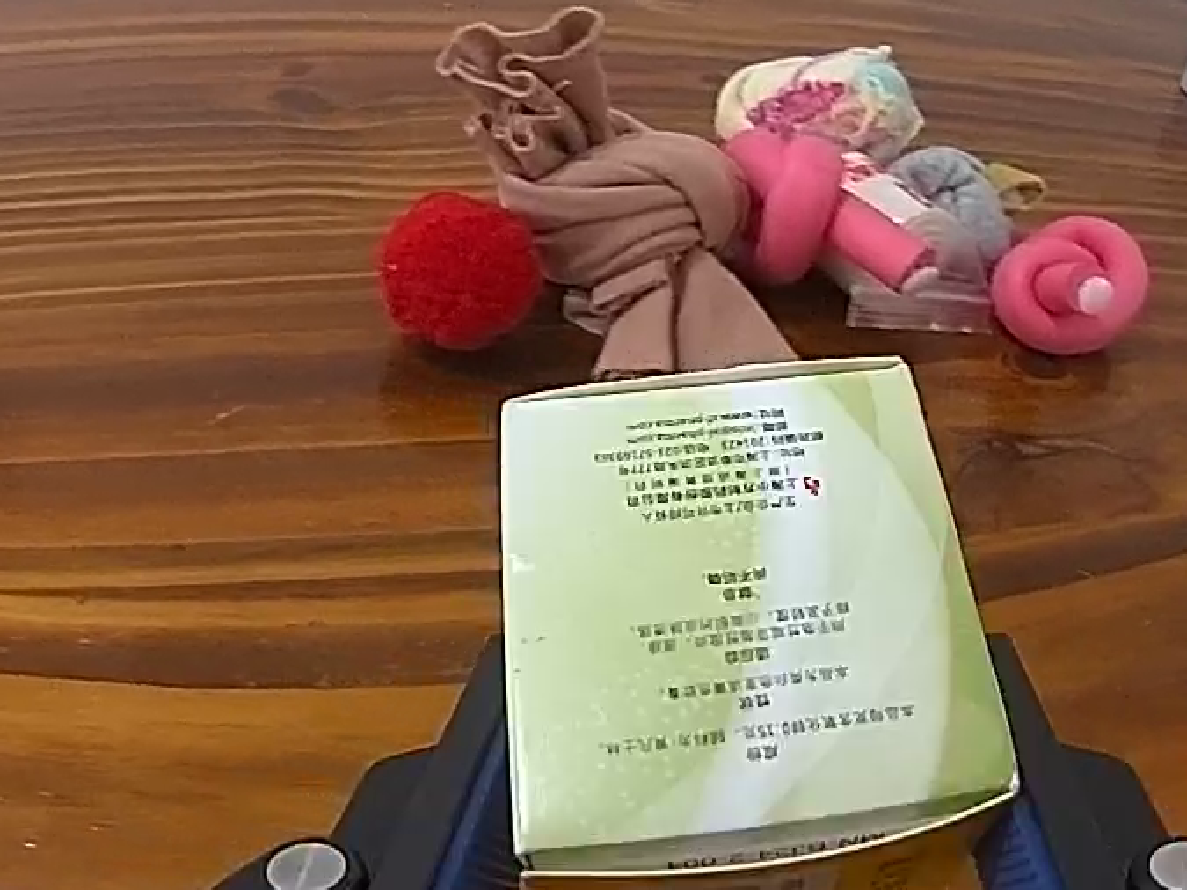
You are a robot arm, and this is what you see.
> With x increasing to the right across the image, is the x-coordinate of the pastel rolled sock at x=822, y=97 greater than that of the knotted tan stocking?
Options: yes | no
yes
> With a horizontal ruler's zero at the left edge of the photo, which has the smaller reading, the pastel rolled sock at x=822, y=97 or the knotted tan stocking?
Options: the pastel rolled sock | the knotted tan stocking
the knotted tan stocking
